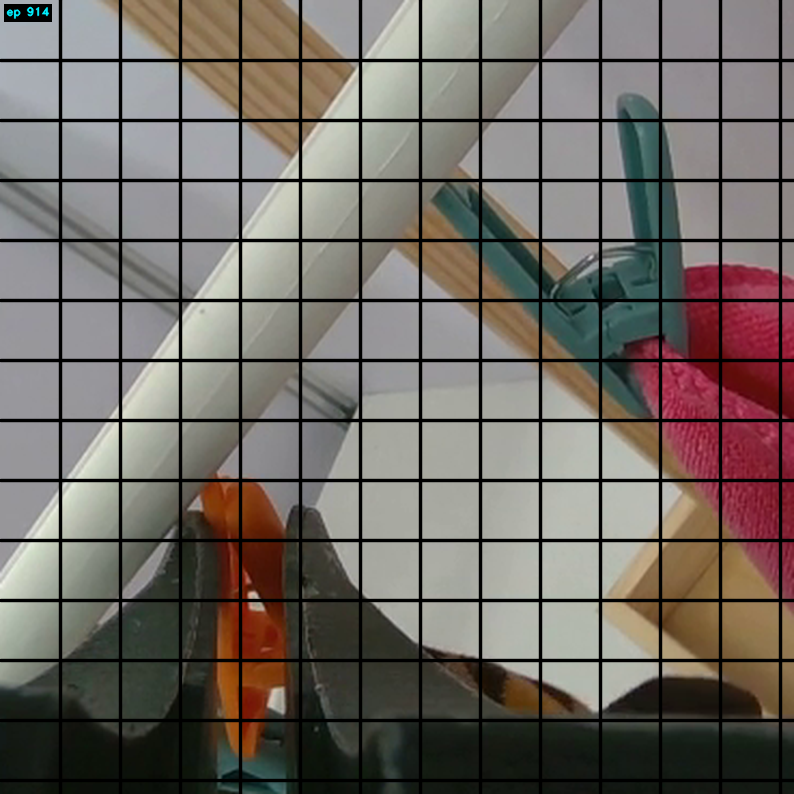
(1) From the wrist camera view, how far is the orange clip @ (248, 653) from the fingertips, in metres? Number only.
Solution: 0.026
